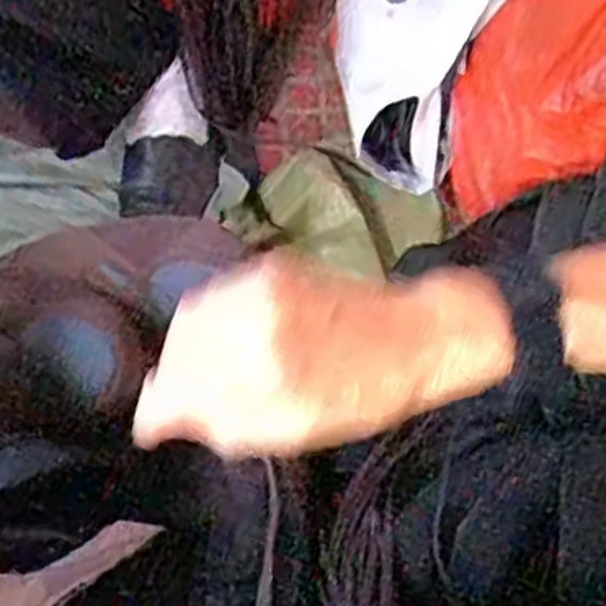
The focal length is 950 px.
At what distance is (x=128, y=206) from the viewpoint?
924 mm

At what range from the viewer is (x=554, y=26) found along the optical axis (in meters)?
0.780

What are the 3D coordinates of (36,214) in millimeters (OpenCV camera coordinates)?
(-255, -82, 910)

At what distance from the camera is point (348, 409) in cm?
37.8

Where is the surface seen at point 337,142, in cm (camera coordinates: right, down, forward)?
(3.3, -15.5, 94.6)

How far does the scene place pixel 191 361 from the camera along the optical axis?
376 mm

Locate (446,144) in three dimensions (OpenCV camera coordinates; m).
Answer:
(0.129, -0.141, 0.874)

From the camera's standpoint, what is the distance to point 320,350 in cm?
37.0

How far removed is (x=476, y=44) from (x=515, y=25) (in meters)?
0.037

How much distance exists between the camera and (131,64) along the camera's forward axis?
849 mm

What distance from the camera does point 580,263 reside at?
0.394 m

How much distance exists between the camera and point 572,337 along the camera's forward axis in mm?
393

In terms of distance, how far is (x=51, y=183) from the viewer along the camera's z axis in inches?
35.62
